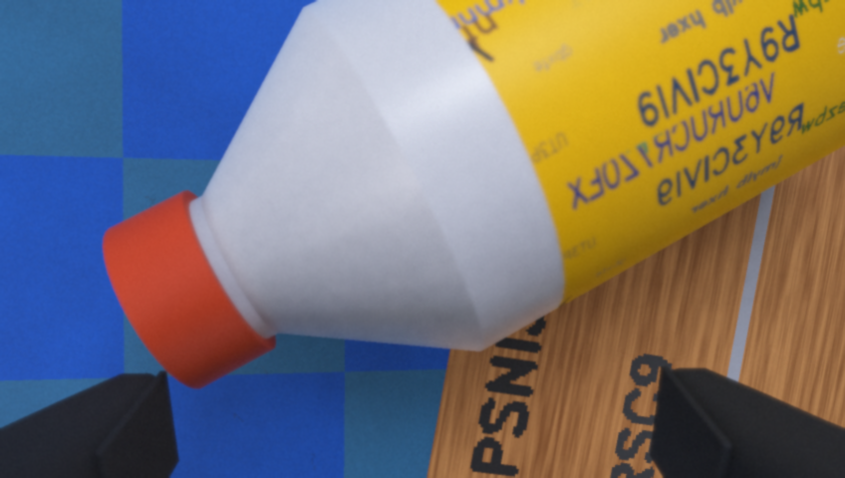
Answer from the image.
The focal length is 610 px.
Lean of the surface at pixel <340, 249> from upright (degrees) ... 54
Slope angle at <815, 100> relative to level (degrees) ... 33
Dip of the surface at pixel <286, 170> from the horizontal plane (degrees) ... 40
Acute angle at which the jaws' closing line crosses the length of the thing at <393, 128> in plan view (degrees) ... 27
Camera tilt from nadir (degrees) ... 9
